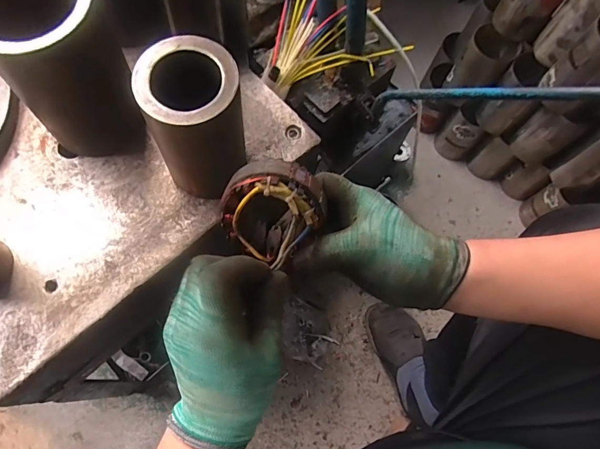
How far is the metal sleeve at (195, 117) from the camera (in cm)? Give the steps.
Edge pixels: (153, 44), (219, 198)
Real size ≈ 16.4 cm
Size in the image = √((219 - 153)² + (198 - 44)²) = 168 px
Focal length ≈ 380 px
Depth = focal length · real size / size in the image = 380 · 16.4 / 168 = 37.1 cm
